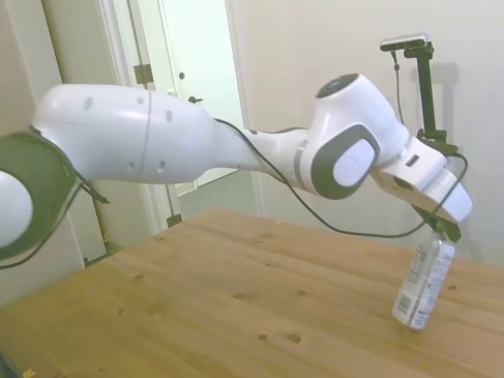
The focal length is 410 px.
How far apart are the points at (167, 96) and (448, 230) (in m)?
0.490
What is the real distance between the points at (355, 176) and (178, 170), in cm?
23.4
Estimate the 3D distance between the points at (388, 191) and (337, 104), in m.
0.245
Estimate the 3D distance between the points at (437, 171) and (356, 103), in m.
0.146
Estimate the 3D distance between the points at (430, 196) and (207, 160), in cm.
31.0
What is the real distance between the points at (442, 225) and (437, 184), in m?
0.122
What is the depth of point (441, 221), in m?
0.650
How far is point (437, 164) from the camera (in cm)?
56.2
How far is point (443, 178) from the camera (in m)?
0.568
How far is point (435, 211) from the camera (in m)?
0.613
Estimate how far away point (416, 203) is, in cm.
65.4
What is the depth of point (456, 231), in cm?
67.5
